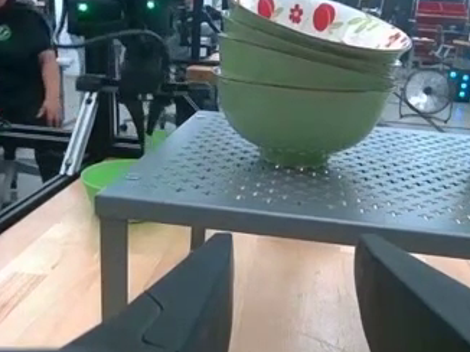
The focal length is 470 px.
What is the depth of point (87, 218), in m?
0.603
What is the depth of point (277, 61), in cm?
27.3
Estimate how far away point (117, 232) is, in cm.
24.9
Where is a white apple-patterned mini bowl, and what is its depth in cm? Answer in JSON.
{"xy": [304, 18], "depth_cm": 34.7}
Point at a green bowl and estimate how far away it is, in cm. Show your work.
Position in the image: (304, 124)
Endpoints: (226, 119), (370, 131)
Span in pixels = sqrt((370 - 226)**2 + (131 - 119)**2) = 144 px
Physical span ~ 9.4 cm
Depth = focal length * physical span / span in pixels = 470 * 9.4 / 144 = 30.7 cm
